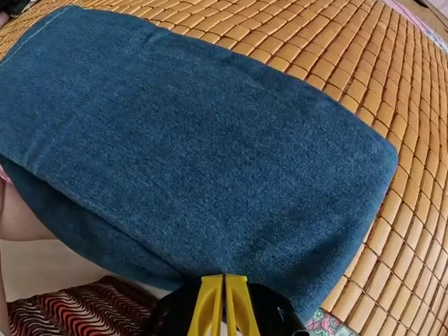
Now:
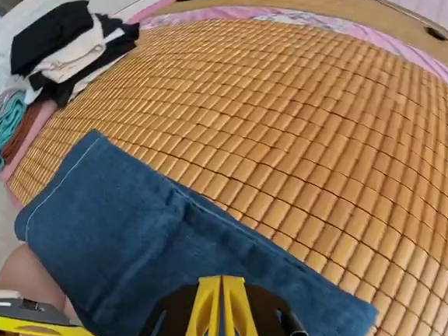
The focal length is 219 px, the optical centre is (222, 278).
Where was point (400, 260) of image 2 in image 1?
[395, 129]
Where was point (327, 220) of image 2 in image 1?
[326, 80]
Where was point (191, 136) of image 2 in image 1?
[175, 8]
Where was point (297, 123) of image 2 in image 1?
[288, 13]
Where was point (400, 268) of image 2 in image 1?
[396, 136]
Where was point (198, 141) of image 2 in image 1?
[184, 11]
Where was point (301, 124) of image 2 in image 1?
[291, 14]
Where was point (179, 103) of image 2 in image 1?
out of view
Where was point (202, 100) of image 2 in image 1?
out of view
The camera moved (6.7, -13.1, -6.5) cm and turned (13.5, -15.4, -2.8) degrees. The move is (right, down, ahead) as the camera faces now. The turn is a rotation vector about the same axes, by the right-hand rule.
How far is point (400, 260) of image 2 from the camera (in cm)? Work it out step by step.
In image 1: (395, 129)
Lens distortion: too large to triangulate
Estimated depth ≈ 24.7 cm
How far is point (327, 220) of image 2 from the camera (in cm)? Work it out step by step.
In image 1: (326, 80)
Lens distortion: too large to triangulate
Estimated depth ≈ 28.1 cm
